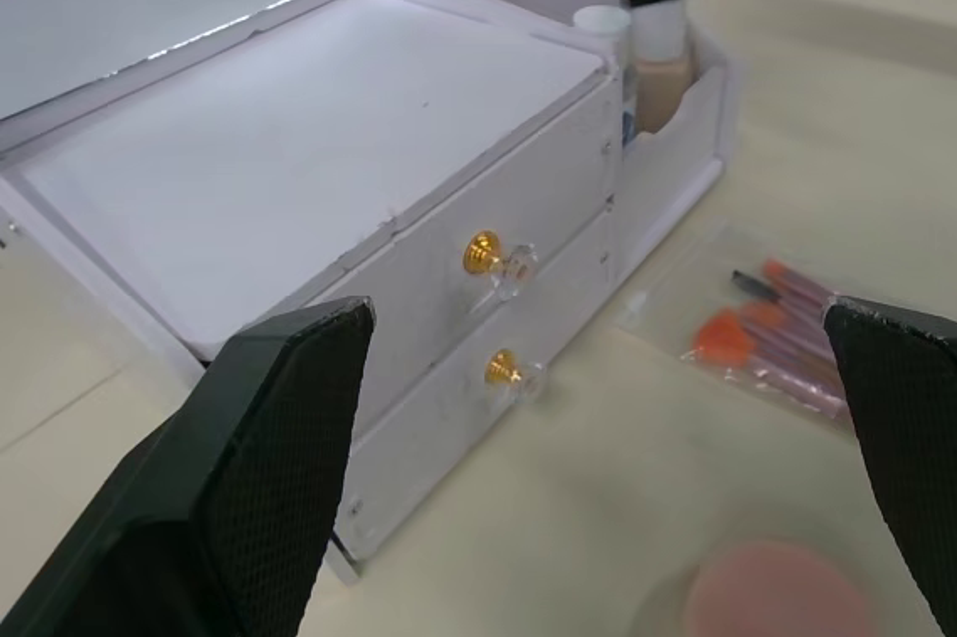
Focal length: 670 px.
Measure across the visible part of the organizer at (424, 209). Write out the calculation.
True size ≈ 17.0 cm
Endpoints: (251, 39), (564, 346)
Size in the image = √((564 - 251)² + (346 - 39)²) = 438 px
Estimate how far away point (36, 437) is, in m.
0.276
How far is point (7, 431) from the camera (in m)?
0.279
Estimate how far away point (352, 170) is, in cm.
18.6
